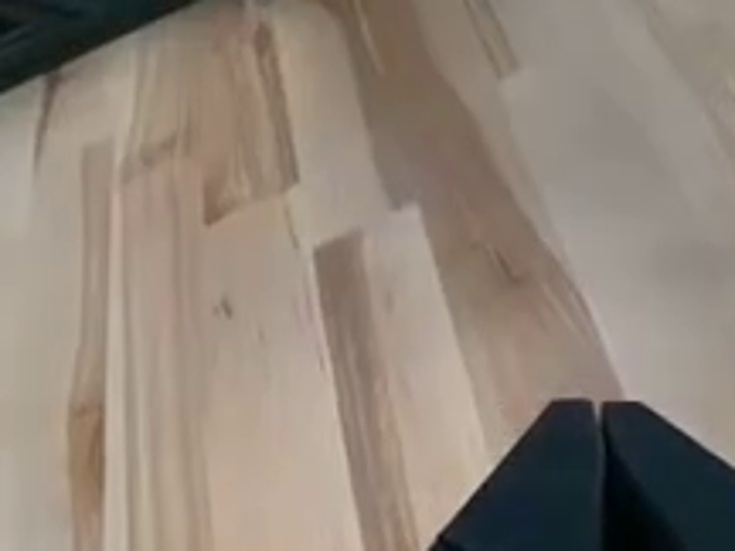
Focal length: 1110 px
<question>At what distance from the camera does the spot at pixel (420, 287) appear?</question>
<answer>0.390 metres.</answer>
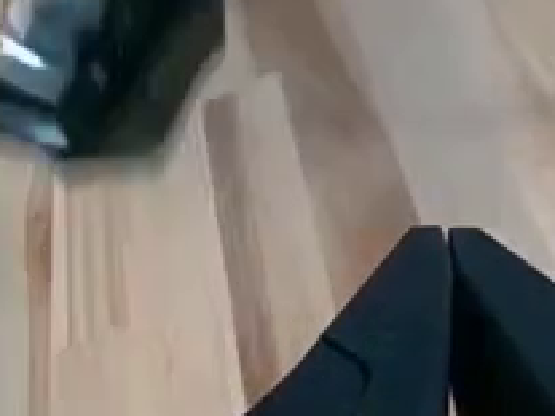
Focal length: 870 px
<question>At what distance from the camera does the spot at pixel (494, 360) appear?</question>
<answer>0.079 metres.</answer>
